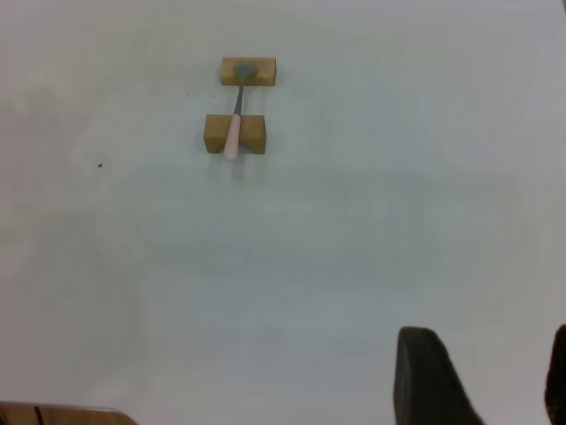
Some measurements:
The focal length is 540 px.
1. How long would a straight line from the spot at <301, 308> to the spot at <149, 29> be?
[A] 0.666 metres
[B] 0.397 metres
B
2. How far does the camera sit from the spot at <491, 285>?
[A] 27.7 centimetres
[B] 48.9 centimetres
B
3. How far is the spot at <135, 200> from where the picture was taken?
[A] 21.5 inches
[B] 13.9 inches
A
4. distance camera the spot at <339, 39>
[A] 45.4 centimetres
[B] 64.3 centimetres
B
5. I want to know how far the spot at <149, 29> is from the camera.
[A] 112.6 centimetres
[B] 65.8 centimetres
B
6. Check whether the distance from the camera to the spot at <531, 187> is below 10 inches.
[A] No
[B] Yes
A
